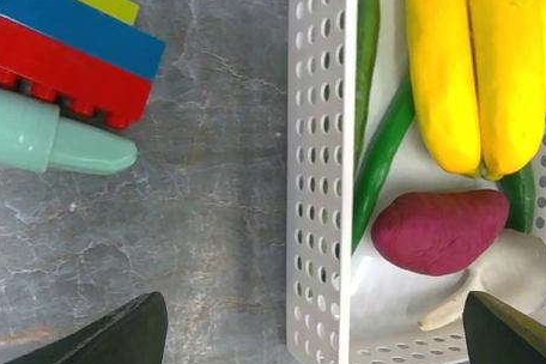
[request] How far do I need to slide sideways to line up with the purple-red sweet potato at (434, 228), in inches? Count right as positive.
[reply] 2.6
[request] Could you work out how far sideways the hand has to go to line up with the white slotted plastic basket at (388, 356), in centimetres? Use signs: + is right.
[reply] 4.4
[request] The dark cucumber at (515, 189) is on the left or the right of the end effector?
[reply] right
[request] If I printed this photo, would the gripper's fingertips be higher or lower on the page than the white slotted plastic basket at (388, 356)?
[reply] higher
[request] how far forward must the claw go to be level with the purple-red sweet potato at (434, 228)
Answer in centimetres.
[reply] 11.0
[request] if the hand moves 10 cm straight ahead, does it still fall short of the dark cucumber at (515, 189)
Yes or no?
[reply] yes
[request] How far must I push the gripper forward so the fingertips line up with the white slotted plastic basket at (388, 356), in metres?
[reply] 0.064
